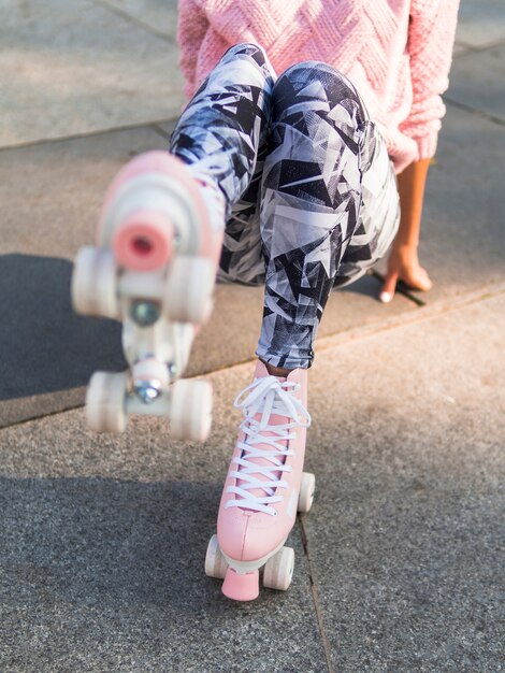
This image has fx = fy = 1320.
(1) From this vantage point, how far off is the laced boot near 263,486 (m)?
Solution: 1.531 meters
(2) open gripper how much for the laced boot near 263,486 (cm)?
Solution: 10.4 centimeters
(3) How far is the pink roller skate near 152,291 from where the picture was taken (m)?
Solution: 1.202 meters
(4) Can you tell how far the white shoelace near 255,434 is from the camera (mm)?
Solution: 1562 millimeters
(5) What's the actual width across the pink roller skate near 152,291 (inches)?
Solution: 5.0 inches
